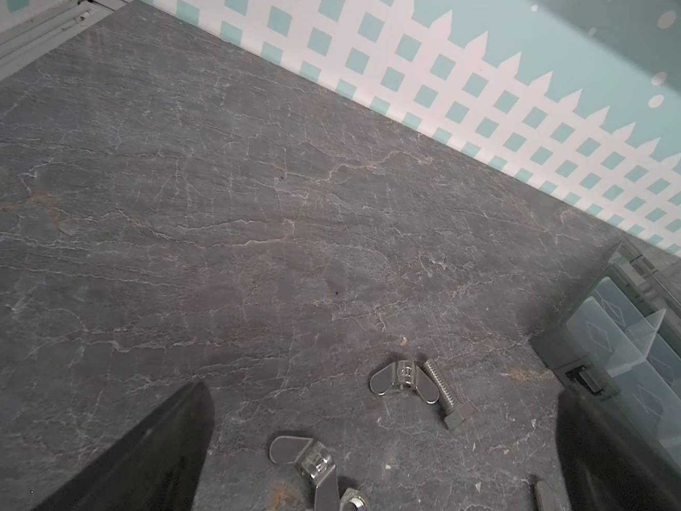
The lateral offset of the silver screw at column 458, row 408 from the gripper fingertips is 2.6 in to the right.
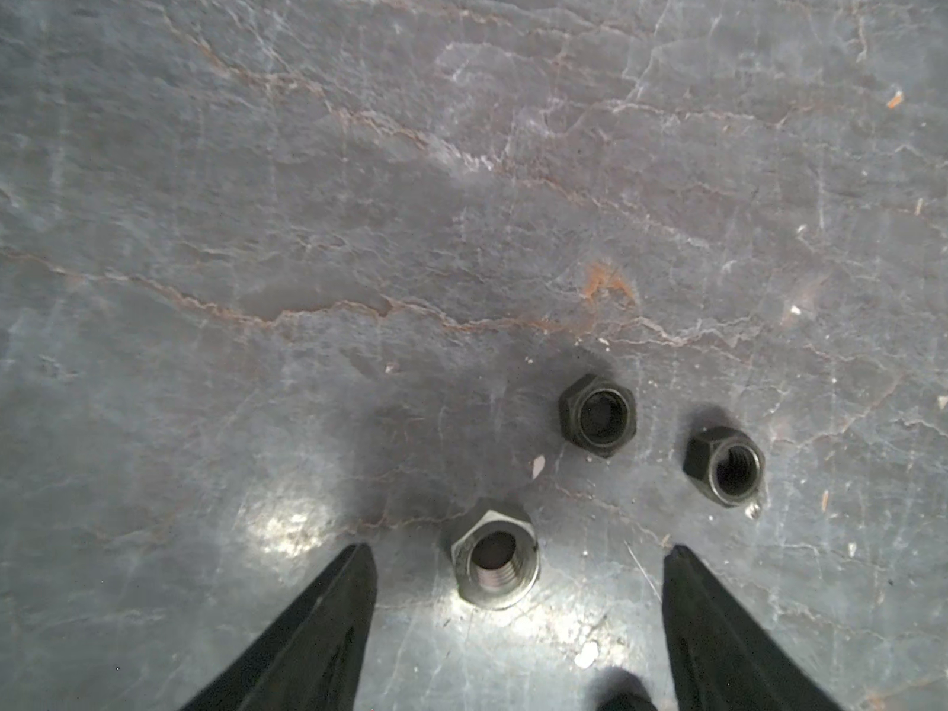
The lateral offset of the silver nut at column 492, row 531 from the gripper fingertips is 0.2 in to the left.
